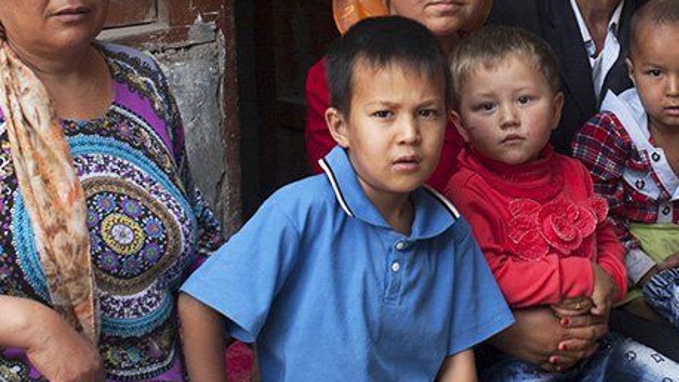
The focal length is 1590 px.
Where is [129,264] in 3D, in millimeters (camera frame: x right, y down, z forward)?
(-354, 124, 2716)

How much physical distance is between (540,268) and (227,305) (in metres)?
0.64

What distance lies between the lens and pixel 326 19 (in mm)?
5462

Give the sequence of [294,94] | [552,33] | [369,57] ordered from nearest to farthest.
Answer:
[369,57]
[552,33]
[294,94]

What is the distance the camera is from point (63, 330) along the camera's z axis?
2450mm

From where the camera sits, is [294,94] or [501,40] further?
[294,94]

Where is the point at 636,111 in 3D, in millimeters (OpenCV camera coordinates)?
(625, -166, 3331)

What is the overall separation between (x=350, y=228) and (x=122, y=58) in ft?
1.75

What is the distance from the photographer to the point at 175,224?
2785 millimetres

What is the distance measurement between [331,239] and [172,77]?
54.0 inches

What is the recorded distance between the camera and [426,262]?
9.10 ft

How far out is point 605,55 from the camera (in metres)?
3.51

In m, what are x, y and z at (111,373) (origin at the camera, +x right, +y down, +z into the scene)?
(-0.39, 0.31, 2.75)

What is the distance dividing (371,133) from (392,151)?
0.05m

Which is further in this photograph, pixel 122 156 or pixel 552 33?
pixel 552 33

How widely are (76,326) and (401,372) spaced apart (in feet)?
1.83

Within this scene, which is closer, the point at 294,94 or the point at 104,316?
the point at 104,316

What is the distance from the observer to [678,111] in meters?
3.22

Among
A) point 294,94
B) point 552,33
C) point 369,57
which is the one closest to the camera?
point 369,57

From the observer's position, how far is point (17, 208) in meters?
2.62

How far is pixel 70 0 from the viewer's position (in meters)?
2.60

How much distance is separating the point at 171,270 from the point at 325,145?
0.52m

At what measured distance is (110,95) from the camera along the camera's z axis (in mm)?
2807
